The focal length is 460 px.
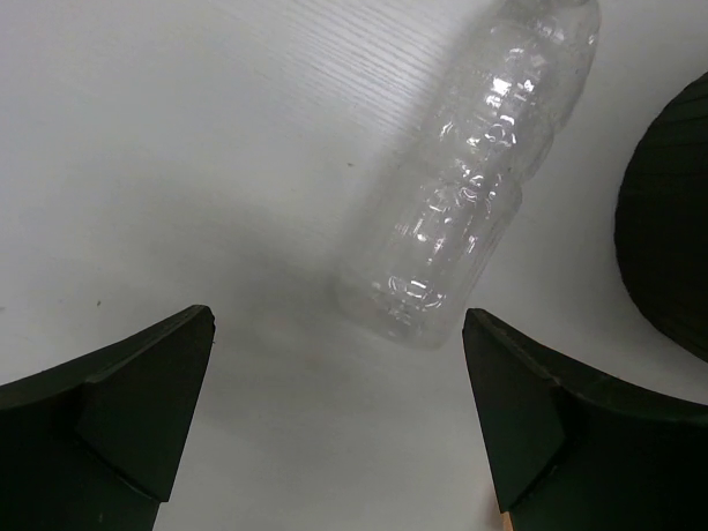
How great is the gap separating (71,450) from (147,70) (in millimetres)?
211

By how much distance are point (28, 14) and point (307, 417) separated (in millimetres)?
263

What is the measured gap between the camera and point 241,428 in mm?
279

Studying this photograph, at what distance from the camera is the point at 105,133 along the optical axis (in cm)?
23.7

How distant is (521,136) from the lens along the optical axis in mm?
246

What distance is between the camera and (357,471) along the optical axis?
28.9 cm

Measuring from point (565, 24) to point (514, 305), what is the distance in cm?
15.4

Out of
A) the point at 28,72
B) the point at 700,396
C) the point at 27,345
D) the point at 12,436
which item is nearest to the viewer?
the point at 12,436

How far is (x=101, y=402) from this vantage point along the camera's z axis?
3.42 inches

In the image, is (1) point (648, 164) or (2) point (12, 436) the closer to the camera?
(2) point (12, 436)

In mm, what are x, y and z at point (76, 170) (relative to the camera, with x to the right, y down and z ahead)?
(-149, -51, 241)

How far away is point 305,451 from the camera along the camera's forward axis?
284 millimetres

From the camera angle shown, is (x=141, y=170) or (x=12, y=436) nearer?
(x=12, y=436)

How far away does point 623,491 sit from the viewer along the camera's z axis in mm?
62

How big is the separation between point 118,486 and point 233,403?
18.7cm

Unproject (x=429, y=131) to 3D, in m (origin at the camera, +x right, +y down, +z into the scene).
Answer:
(0.040, -0.072, 0.244)

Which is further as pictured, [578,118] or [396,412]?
[396,412]

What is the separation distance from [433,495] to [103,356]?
25.9 centimetres

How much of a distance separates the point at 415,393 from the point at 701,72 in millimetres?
239

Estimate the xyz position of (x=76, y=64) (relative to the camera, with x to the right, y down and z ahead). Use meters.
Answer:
(-0.142, -0.103, 0.229)

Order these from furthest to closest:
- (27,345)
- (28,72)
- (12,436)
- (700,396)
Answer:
(700,396) > (27,345) > (28,72) > (12,436)

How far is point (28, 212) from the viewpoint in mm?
245

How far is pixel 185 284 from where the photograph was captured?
257 millimetres
